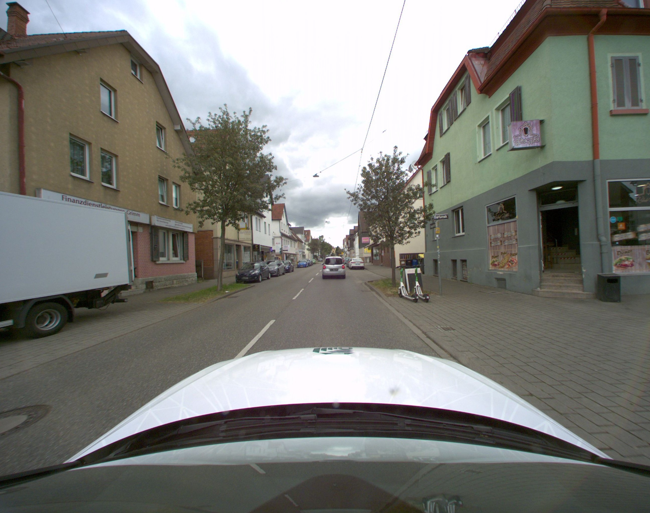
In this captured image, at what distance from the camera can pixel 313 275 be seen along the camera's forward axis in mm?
21269

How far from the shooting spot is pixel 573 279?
24.5 feet

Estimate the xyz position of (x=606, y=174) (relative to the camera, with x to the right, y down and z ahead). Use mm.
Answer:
(8067, -2327, 7075)

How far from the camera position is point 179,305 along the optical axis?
8.79 m

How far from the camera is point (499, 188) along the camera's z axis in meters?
9.38

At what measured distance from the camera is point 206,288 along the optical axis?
43.4 ft

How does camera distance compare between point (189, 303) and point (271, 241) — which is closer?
point (189, 303)

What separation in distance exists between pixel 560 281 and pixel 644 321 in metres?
2.95

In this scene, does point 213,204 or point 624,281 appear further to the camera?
point 213,204

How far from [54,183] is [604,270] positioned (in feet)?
56.9

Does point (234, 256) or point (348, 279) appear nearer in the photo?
point (348, 279)

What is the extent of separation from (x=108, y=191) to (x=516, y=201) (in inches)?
628

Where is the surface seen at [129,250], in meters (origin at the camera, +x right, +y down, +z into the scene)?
(-6.06, -0.13, 7.36)

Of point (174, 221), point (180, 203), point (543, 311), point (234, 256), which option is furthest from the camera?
point (234, 256)

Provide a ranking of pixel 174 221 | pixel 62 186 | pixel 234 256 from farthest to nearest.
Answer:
pixel 234 256, pixel 174 221, pixel 62 186

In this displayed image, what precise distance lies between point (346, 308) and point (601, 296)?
22.7ft

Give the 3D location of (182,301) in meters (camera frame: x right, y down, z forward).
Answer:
(-5.73, 1.78, 9.47)

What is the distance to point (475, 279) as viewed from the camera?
1107 centimetres

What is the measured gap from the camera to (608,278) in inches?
265

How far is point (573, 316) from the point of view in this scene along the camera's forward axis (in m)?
5.48

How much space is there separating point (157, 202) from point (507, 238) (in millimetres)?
16492

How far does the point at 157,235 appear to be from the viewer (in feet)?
42.2

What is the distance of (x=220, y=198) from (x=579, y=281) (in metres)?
13.4
